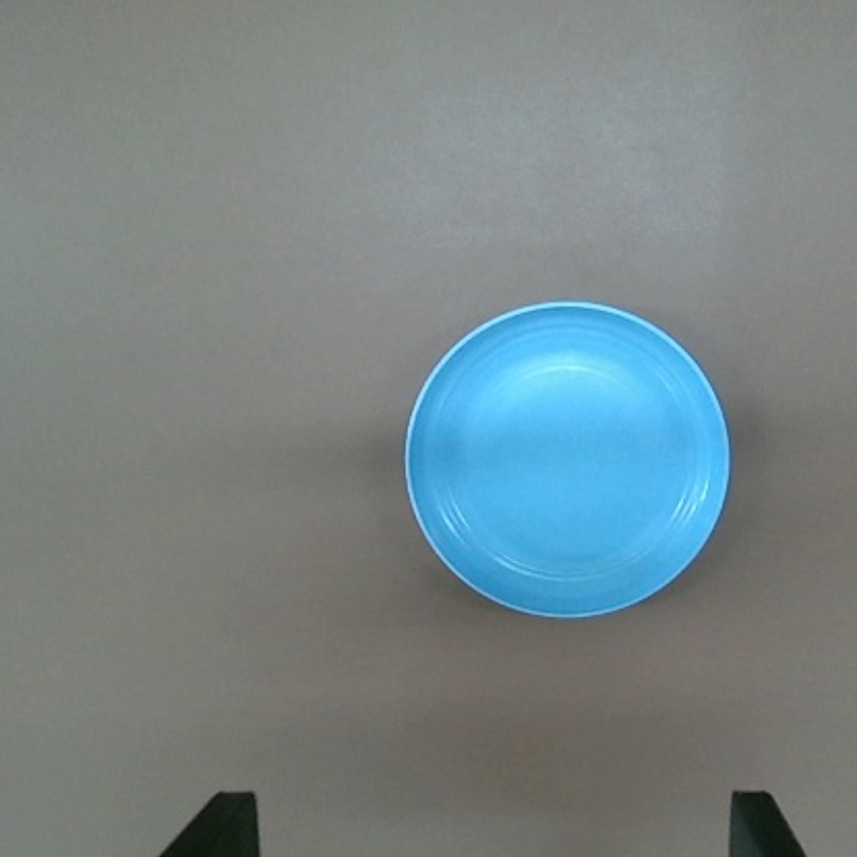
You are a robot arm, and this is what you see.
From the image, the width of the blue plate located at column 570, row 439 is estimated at 0.20 metres.
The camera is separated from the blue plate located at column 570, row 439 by 0.50 metres.
